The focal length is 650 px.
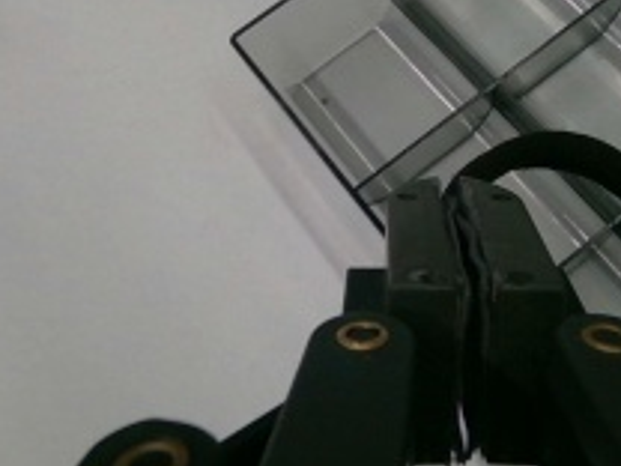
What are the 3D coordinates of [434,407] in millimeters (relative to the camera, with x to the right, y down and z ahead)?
(13, 19, 70)

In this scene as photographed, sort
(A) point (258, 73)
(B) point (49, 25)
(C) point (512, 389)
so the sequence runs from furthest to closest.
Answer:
(B) point (49, 25) → (A) point (258, 73) → (C) point (512, 389)

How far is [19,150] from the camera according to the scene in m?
0.277

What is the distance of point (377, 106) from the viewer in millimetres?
238

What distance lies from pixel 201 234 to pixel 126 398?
0.061m

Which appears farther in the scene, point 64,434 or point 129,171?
point 129,171

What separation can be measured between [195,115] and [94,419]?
11.6 cm

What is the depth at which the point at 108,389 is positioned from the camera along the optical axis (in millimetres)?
238

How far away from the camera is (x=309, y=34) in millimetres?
228

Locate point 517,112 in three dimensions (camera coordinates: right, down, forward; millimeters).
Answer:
(73, -43, 221)

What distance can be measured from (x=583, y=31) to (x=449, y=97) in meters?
0.052

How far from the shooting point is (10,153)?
27.8 cm

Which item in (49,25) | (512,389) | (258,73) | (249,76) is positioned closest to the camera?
(512,389)

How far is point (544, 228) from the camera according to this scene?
211 millimetres

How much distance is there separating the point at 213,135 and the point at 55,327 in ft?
0.296

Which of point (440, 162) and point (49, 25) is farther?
point (49, 25)

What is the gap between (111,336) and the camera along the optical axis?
0.244 metres

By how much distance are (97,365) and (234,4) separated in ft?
0.493

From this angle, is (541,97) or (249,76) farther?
(249,76)

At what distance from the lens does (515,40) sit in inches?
9.10

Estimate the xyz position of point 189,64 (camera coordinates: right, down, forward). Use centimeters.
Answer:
(-4.9, -6.9, 26.6)

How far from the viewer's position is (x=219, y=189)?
0.813 feet

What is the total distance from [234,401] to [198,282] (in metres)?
0.044
